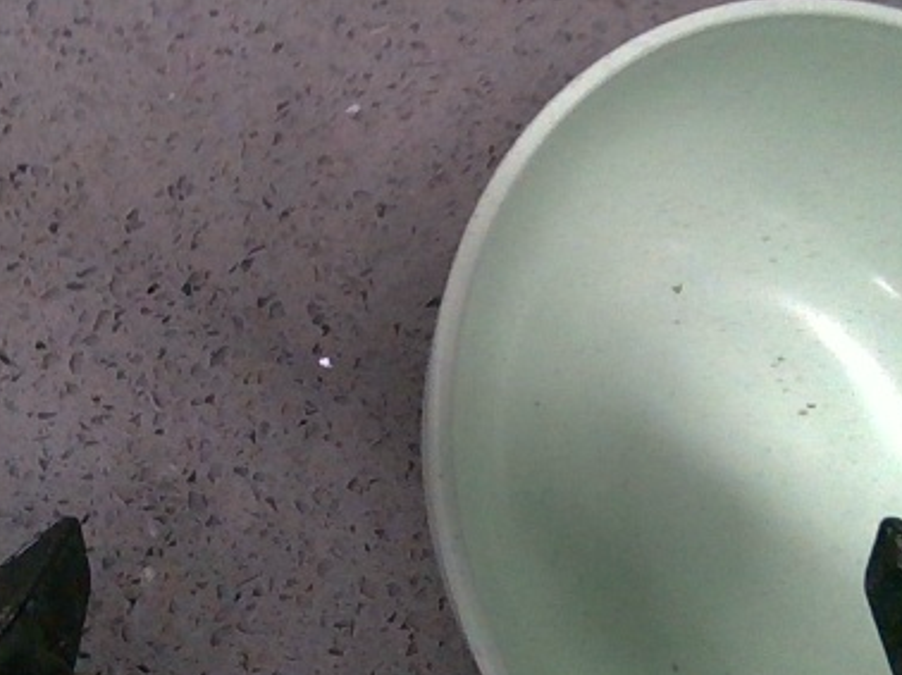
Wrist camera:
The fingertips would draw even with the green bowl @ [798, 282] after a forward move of 3.4 inches.
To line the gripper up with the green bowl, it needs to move 2.8 inches right.
